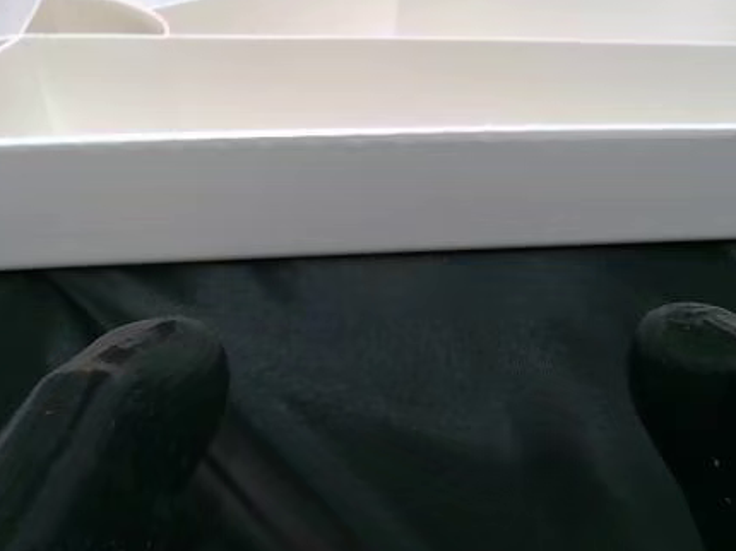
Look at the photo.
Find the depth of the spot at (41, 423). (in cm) 6.5cm
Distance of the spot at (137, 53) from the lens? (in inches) 5.2in
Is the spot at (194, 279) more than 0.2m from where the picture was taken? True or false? False
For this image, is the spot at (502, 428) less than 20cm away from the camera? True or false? True
